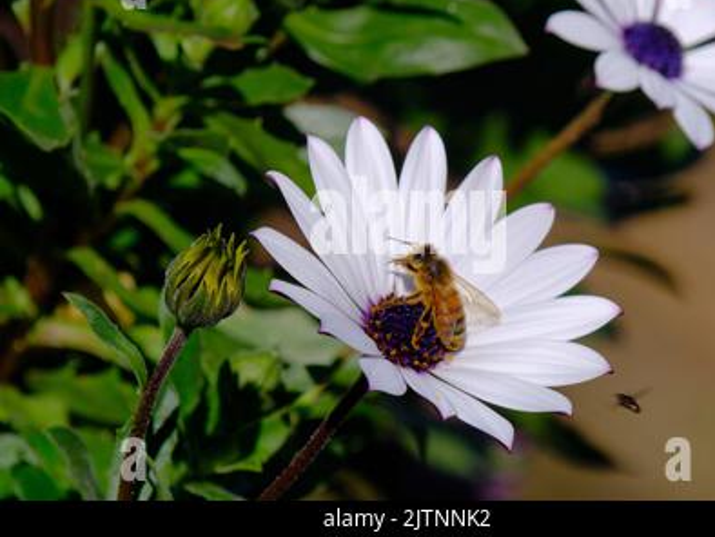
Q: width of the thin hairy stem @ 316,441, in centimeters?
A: 0.2
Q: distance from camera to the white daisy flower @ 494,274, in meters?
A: 0.278
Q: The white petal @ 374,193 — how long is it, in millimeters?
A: 23
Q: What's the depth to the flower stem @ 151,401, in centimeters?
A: 24.5
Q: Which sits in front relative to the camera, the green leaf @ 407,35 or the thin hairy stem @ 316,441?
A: thin hairy stem
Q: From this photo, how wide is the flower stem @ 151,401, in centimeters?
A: 0.2
